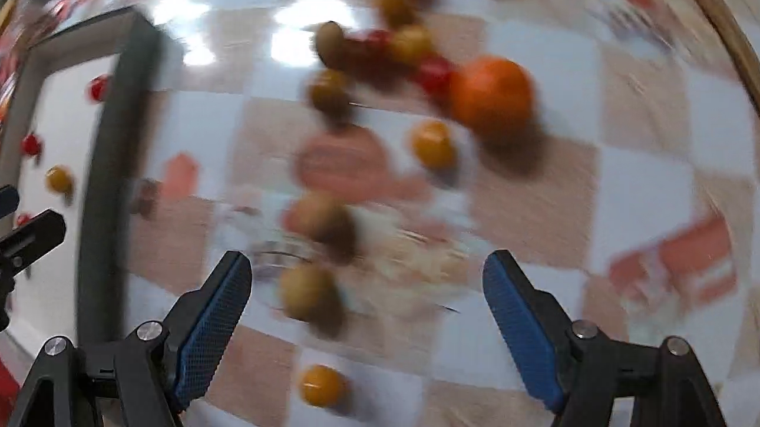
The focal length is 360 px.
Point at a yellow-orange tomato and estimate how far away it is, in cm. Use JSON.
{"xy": [432, 141], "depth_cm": 16.0}
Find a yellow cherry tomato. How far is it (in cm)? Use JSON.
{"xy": [323, 386], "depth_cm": 14.6}
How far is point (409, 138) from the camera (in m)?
0.179
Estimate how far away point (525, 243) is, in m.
0.157
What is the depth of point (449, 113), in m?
0.178
